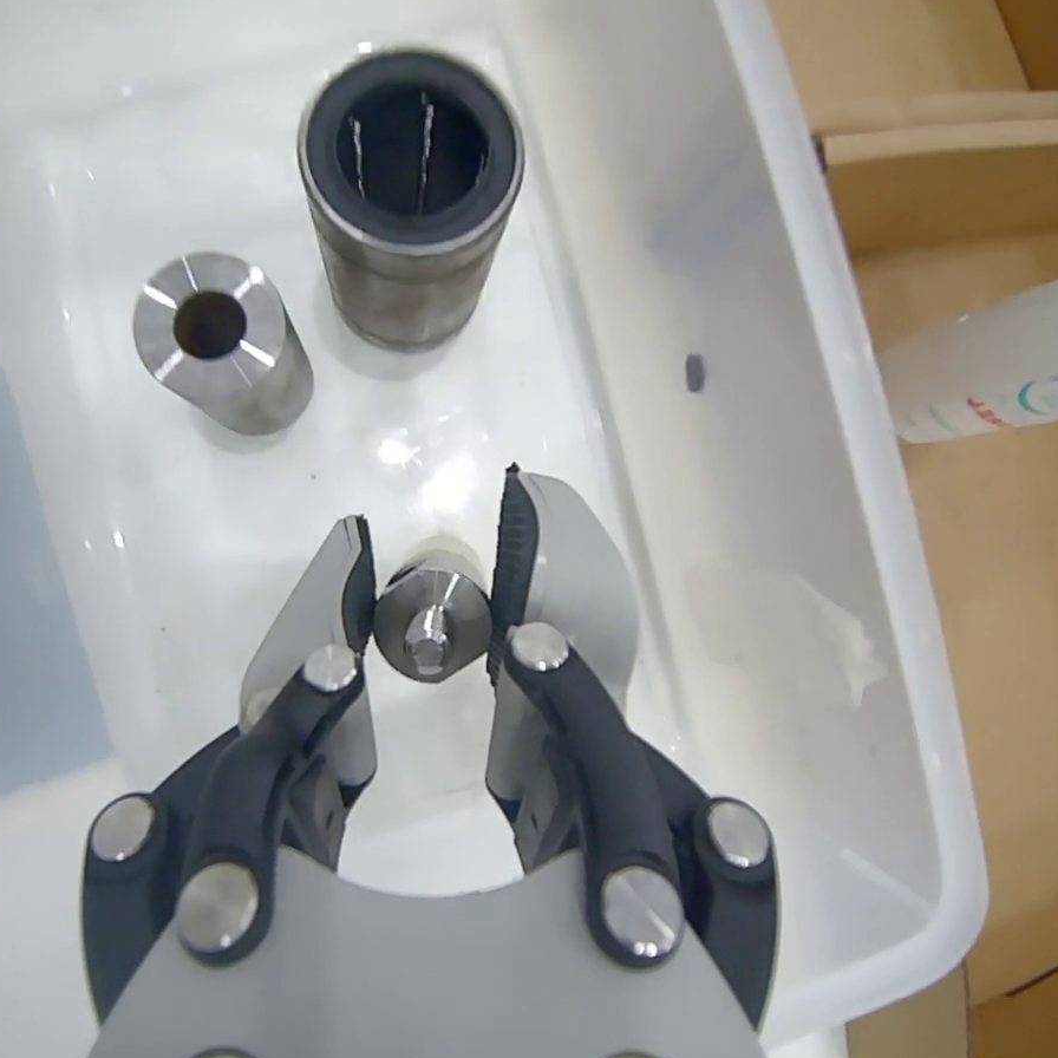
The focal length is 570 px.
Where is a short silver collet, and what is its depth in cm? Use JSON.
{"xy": [221, 347], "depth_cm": 15.8}
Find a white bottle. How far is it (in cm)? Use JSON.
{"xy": [1030, 389], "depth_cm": 14.7}
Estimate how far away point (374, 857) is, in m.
0.20
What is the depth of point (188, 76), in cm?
19.1
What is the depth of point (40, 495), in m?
0.18
